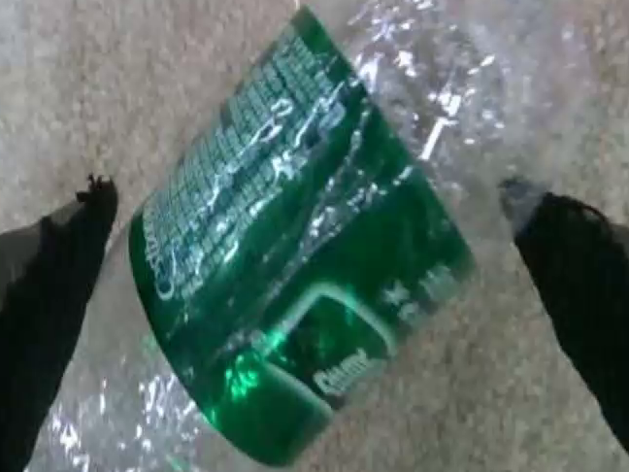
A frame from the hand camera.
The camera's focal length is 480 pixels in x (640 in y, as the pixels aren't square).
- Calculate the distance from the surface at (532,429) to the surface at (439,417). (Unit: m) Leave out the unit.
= 0.027
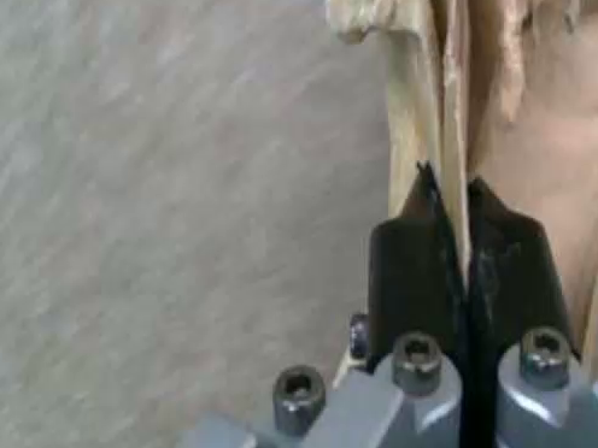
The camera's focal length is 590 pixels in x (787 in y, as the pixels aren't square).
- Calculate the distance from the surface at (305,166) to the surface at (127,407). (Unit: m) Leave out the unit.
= 0.082
